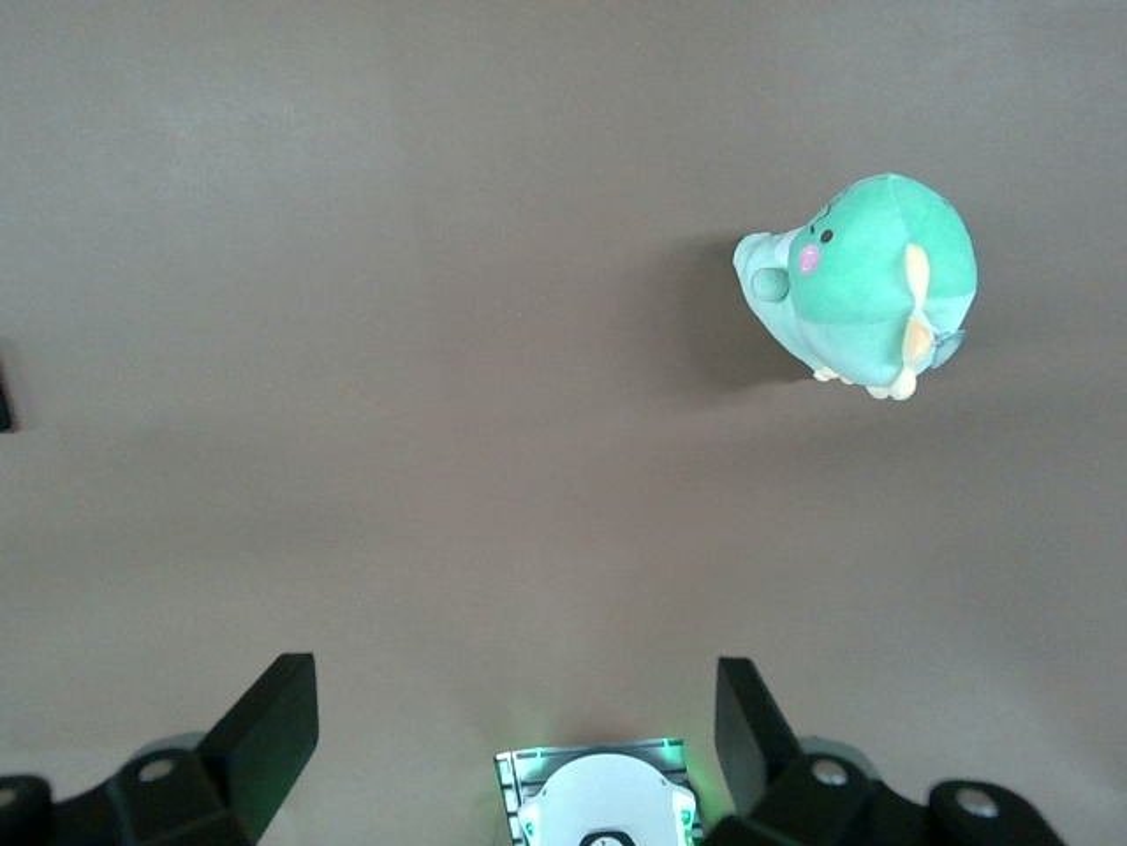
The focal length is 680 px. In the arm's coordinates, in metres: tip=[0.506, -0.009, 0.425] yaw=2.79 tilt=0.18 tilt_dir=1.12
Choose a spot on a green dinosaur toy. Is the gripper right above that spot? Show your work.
Green dinosaur toy: pixel (863, 282)
Going straight down, the gripper lands at: (559, 348)
Gap right in the picture ≈ 0.176 m
Gap up in the picture ≈ 0.069 m
Picture right, in the arm's axes = (cos(yaw), sin(yaw)) = (cos(2.79), sin(2.79)) = (-0.939, 0.344)
Picture up, in the arm's axes = (-sin(yaw), cos(yaw)) = (-0.344, -0.939)
Move = gap right × picture right + gap up × picture up = 0.176 × (-0.939, 0.344) + 0.069 × (-0.344, -0.939) = (-0.189, -0.004) m
Target = tip + move = (0.506, -0.009) + (-0.189, -0.004) = (0.317, -0.013) m
Length of the move = √((-0.189)² + (-0.004)²) = 0.189 m
Lined up (within 0.02 m)? 0.189 ≥ 0.02, so no
